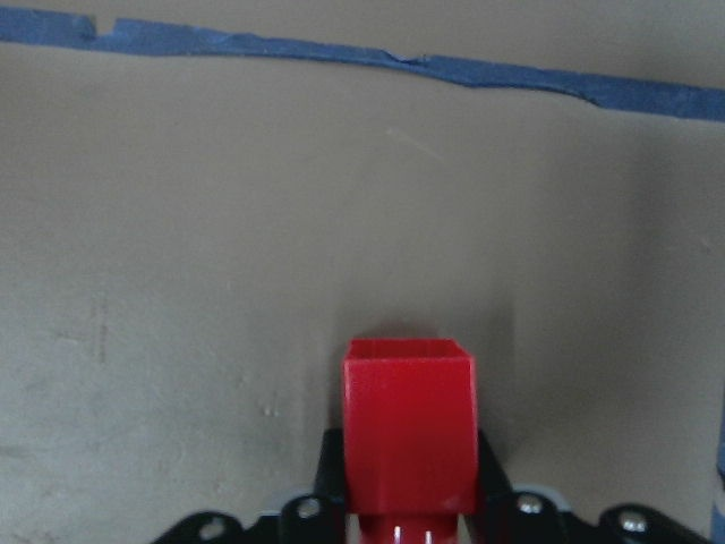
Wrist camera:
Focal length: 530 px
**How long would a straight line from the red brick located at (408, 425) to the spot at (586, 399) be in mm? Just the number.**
70

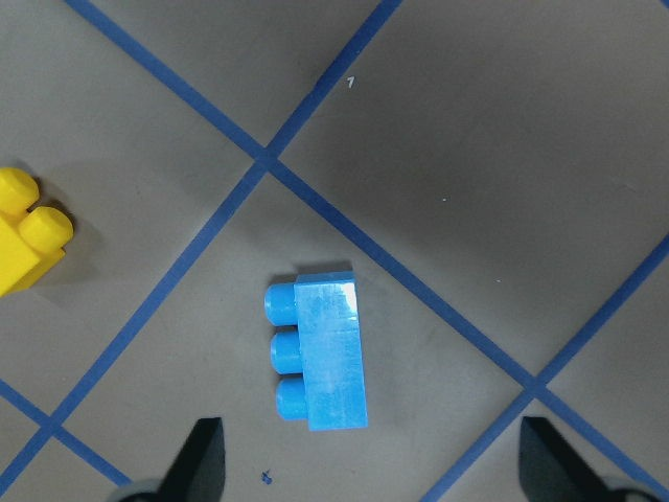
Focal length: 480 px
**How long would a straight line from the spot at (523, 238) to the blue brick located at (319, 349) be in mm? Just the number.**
151

